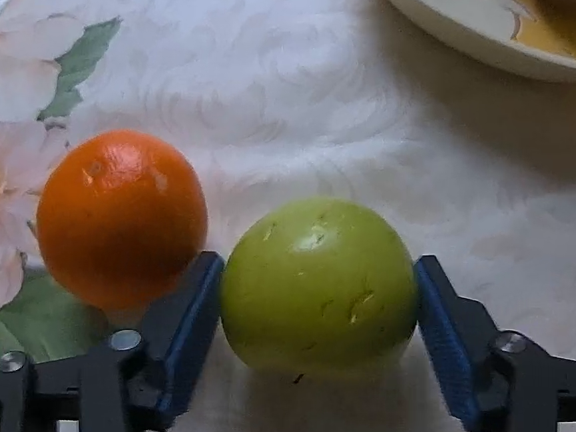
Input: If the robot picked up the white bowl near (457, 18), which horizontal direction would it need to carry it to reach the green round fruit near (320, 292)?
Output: left
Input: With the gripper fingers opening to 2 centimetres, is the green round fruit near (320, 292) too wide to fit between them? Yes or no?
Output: Yes
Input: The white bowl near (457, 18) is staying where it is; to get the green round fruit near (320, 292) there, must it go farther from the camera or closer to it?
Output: farther
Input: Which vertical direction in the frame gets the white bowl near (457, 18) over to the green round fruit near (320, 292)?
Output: down
